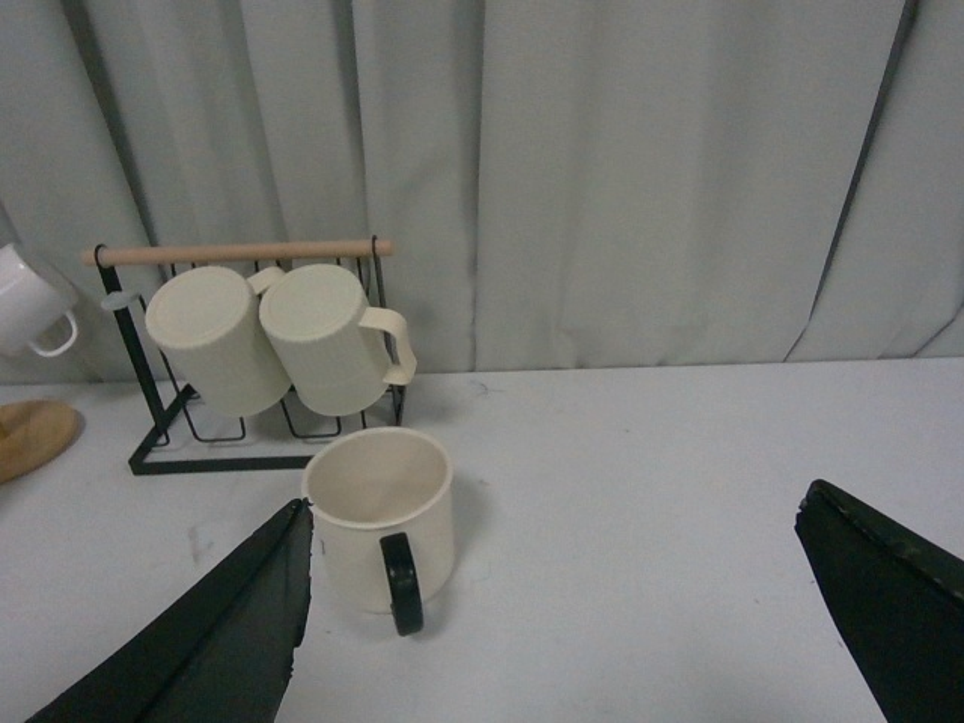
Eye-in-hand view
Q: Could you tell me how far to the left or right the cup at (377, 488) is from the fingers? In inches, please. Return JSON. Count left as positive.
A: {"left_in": 3.4}
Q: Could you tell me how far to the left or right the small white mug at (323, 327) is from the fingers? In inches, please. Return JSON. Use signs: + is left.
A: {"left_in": 4.6}
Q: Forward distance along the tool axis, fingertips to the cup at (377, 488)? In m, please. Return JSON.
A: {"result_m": 0.260}
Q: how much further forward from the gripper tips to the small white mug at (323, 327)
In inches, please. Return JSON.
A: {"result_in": 11.5}
